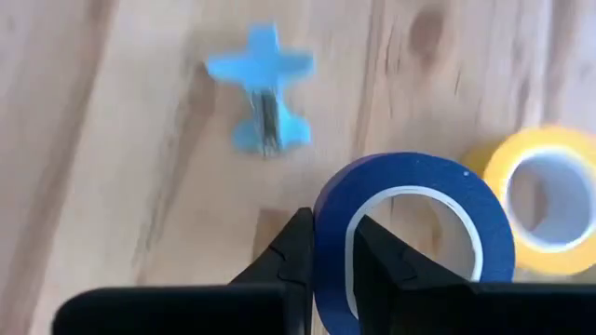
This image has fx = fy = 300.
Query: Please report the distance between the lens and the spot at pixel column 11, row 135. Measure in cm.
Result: approximately 14.1 cm
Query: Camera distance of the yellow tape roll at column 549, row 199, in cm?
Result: approximately 14.5 cm
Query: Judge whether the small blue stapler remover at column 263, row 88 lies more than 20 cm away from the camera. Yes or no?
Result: no
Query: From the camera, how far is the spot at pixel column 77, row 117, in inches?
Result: approximately 5.6 in
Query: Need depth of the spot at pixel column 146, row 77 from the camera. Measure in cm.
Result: approximately 14.7 cm
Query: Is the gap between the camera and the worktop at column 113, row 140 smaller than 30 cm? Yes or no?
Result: yes
